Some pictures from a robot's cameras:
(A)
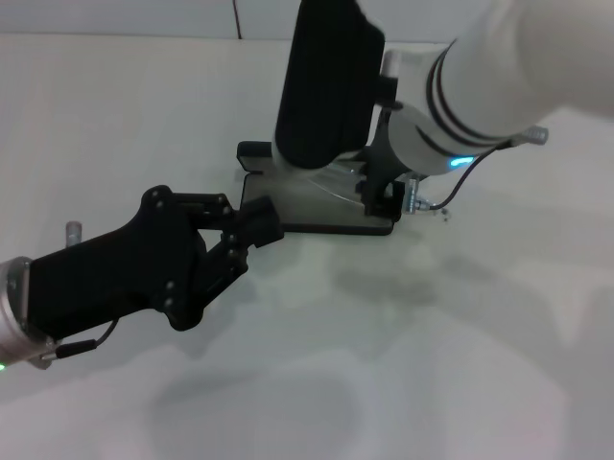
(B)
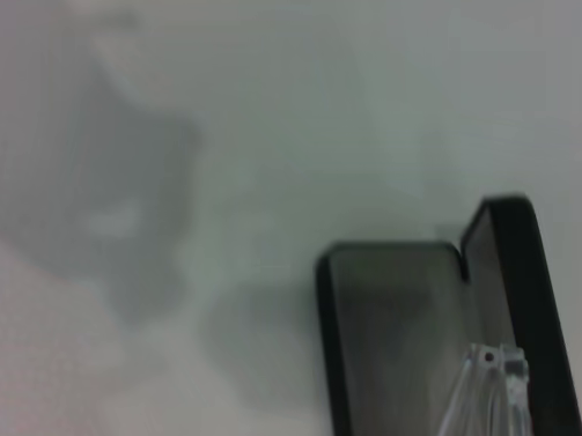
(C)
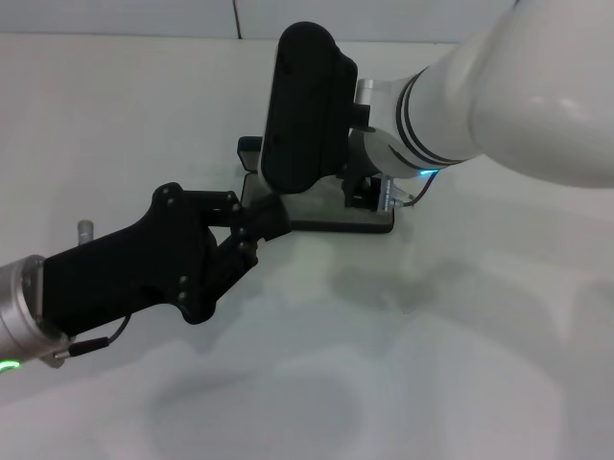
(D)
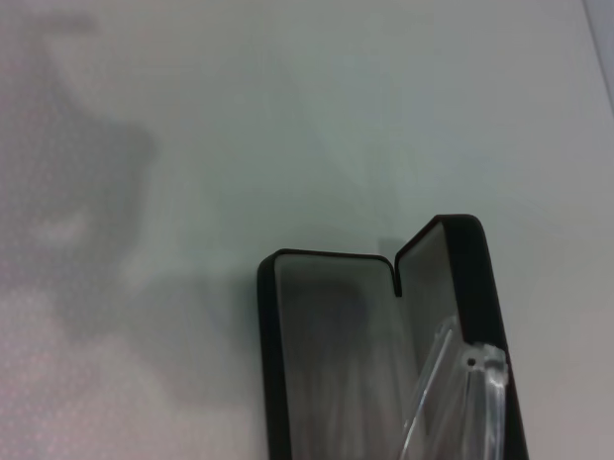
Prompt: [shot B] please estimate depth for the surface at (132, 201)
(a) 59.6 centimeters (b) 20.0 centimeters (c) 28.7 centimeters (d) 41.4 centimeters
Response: (c) 28.7 centimeters

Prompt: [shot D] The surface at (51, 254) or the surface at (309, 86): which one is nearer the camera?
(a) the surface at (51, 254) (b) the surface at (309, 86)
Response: (a) the surface at (51, 254)

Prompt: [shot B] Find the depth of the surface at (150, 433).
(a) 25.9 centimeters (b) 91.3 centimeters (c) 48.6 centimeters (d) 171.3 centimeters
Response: (a) 25.9 centimeters

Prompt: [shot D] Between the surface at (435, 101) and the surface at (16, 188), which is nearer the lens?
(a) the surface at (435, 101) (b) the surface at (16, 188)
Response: (b) the surface at (16, 188)

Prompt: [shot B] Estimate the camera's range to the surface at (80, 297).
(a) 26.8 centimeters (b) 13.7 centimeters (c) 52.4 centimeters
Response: (a) 26.8 centimeters

